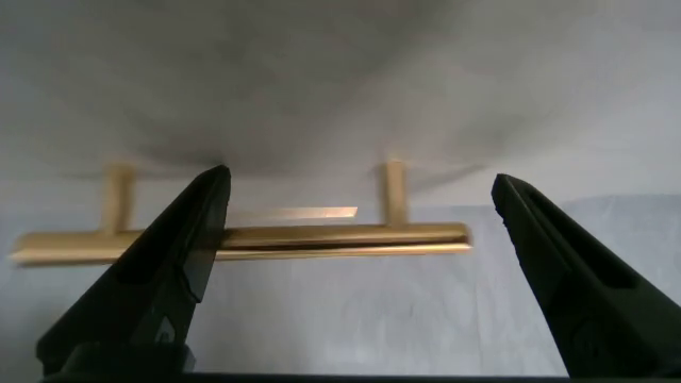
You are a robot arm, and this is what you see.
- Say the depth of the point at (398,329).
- That's 0.607 m.
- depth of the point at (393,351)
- About 0.605 m.
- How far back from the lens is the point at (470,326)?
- Approximately 0.623 m.
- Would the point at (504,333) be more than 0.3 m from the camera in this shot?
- Yep
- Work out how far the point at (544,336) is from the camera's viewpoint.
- Estimated at 0.634 m.
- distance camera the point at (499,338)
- The camera is 0.627 m from the point at (499,338).
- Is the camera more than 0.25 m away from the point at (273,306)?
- Yep
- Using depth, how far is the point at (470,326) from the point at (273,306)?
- Around 0.351 m, point to point.
